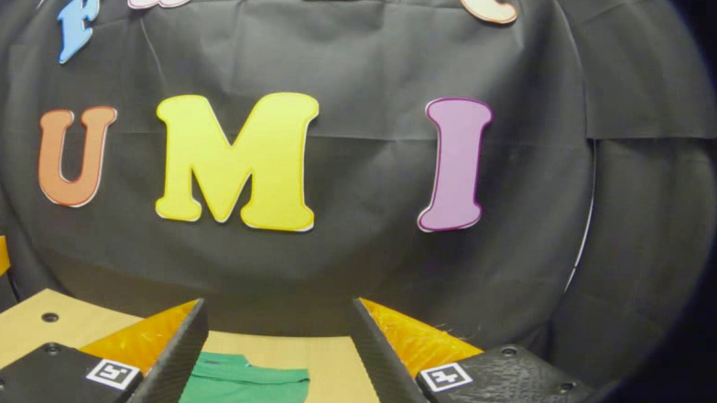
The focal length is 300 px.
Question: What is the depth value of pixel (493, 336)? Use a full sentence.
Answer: Relative to the camera, pixel (493, 336) sits at a depth of 69.2 centimeters.

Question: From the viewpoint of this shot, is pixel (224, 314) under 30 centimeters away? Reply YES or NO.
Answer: NO

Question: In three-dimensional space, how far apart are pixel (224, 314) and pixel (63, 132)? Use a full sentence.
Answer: Pixel (224, 314) and pixel (63, 132) are 70.5 centimeters apart.

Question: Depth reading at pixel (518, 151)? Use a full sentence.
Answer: Pixel (518, 151) sits 62.7 centimeters from the camera.

